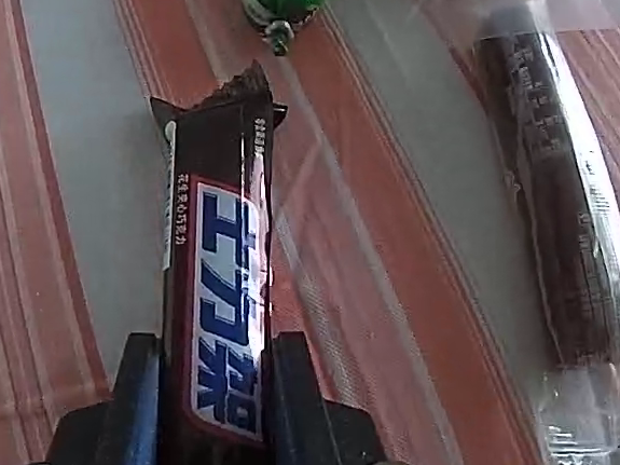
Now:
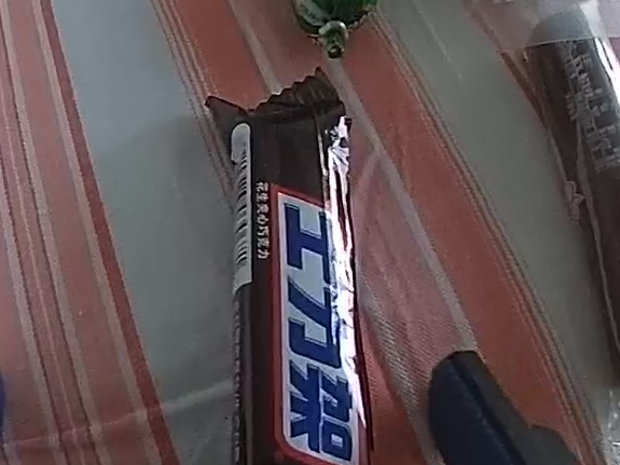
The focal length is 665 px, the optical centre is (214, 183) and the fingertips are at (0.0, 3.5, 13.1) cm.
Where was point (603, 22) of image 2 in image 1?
[550, 16]
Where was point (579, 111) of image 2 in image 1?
[519, 104]
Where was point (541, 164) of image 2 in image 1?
[483, 155]
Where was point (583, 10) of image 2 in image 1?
[529, 6]
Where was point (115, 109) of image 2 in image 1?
[76, 106]
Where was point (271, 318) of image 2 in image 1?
[185, 298]
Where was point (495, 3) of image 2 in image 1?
[439, 0]
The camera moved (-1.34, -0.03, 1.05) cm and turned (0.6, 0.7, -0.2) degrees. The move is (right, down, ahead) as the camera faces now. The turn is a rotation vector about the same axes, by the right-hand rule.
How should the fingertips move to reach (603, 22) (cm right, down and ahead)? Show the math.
Match in image 1: (550, 16)
Lens distortion: too large to triangulate
Depth by eye: about 14.3 cm
Right of the camera: about 9.8 cm
Down from the camera: about -4.1 cm
Offset = (right, down, depth) - fingertips = (9.8, -4.1, 14.3) - (0.0, 3.5, 13.1) = (9.8, -7.6, 1.2) cm
Between the fingers? no
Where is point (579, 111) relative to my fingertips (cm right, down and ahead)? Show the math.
Match in image 1: (519, 104)
Lens distortion: too large to triangulate
Depth by eye: about 13.6 cm
Right of the camera: about 8.4 cm
Down from the camera: about -1.7 cm
Offset = (right, down, depth) - fingertips = (8.4, -1.7, 13.6) - (0.0, 3.5, 13.1) = (8.4, -5.2, 0.5) cm
Between the fingers? no
